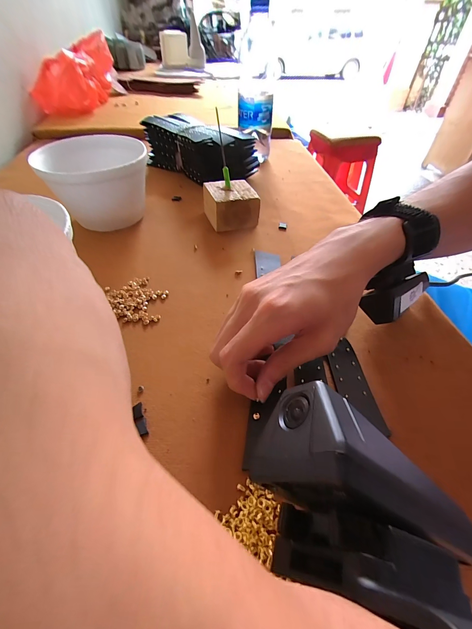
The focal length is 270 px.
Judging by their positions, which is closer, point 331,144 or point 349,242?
point 349,242

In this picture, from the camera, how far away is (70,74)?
69.4 centimetres

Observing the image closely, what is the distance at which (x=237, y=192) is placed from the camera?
0.35 m

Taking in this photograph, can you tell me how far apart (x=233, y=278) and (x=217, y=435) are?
0.553 feet

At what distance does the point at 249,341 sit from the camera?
0.17 m

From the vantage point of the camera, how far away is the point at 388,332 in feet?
0.83

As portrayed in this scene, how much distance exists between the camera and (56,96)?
27.77 inches

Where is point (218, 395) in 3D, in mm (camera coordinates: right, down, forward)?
(-13, 61, 204)

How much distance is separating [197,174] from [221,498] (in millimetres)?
468

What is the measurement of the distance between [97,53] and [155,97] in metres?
0.20

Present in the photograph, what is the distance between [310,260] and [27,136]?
2.479ft

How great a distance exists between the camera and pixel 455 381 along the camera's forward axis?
0.22m

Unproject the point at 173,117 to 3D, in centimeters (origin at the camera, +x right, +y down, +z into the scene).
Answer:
(-11.8, -36.9, 50.7)

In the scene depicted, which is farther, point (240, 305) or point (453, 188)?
point (453, 188)

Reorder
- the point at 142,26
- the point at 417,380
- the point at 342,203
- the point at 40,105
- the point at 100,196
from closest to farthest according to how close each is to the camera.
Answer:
the point at 417,380, the point at 100,196, the point at 342,203, the point at 40,105, the point at 142,26

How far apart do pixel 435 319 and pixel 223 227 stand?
0.26 metres

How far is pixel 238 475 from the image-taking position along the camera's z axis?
170 millimetres

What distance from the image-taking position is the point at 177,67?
4.475 feet

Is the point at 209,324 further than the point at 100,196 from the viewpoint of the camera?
No

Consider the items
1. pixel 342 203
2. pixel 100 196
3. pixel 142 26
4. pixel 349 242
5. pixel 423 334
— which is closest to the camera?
pixel 349 242

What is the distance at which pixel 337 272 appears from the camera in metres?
0.18

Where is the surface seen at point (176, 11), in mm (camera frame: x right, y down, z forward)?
(-434, -2207, 1971)

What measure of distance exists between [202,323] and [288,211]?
24.9 cm
